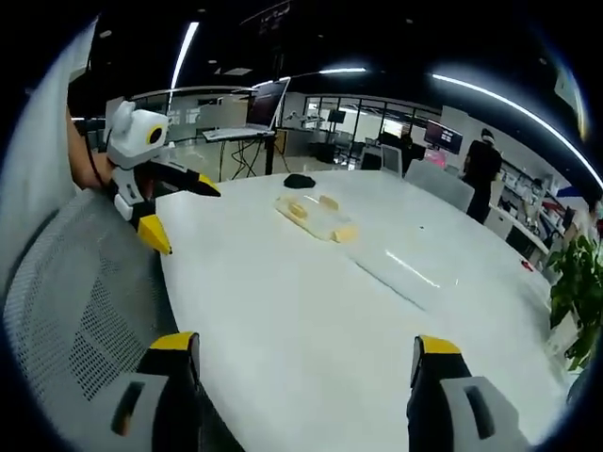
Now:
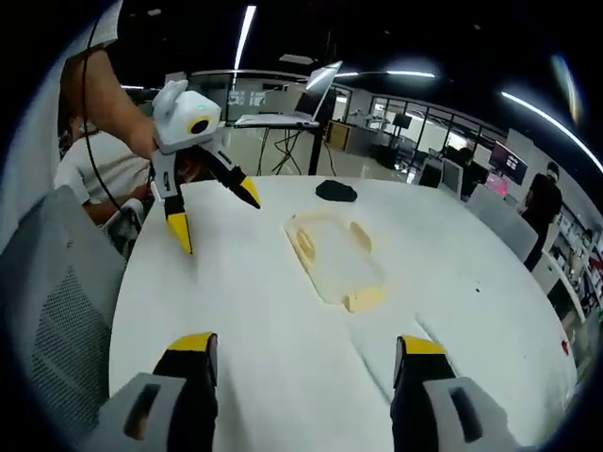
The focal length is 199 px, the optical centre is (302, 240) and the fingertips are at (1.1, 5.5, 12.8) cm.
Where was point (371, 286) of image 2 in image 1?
[346, 228]
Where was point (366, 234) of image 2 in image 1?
[333, 201]
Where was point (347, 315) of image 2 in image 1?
[336, 245]
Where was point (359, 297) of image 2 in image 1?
[341, 231]
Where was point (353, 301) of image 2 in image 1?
[339, 234]
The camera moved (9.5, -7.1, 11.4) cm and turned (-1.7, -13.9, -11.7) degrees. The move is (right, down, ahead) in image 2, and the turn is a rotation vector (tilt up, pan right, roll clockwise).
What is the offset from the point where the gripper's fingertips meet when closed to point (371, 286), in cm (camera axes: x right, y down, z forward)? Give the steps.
Same point in image 1: (346, 228)
Lens distortion: too large to triangulate
Estimated depth ≈ 25.9 cm
Right of the camera ≈ 9.6 cm
Down from the camera ≈ 6.5 cm
From the fingertips = (right, down, depth) - fingertips = (9.6, 6.5, 25.9) - (1.1, 5.5, 12.8) = (8.5, 1.0, 13.1) cm
Would the fingertips close on that exact spot? no
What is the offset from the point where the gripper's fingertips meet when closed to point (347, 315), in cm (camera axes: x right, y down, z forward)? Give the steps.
Same point in image 1: (336, 245)
Lens distortion: too large to triangulate
Estimated depth ≈ 22.0 cm
Right of the camera ≈ 5.3 cm
Down from the camera ≈ 9.0 cm
From the fingertips = (right, down, depth) - fingertips = (5.3, 9.0, 22.0) - (1.1, 5.5, 12.8) = (4.2, 3.5, 9.2) cm
Would the fingertips close on that exact spot? no
